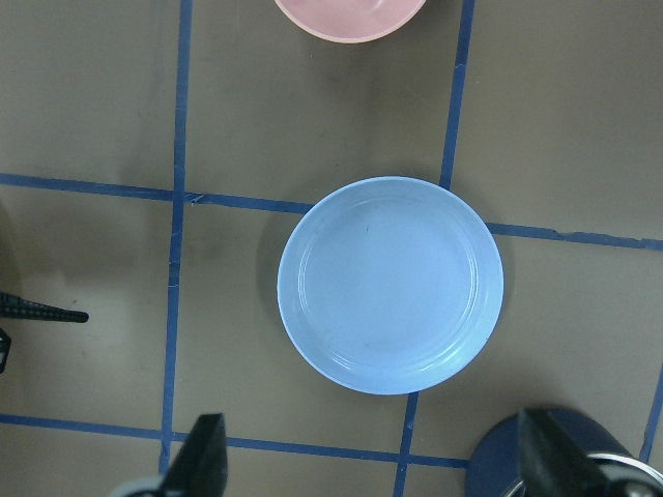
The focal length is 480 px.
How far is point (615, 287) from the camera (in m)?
0.452
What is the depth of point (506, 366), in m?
0.467
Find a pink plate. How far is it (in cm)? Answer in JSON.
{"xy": [344, 21], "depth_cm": 39.6}
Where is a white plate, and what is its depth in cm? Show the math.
Position in the image: (390, 285)
Edge pixels: (278, 285), (502, 285)
Size in the image = 502 - 278 = 224 px
Real size: about 20.0 cm
Distance = focal length * real size / size in the image = 480 * 20.0 / 224 = 42.9 cm
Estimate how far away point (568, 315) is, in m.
0.457
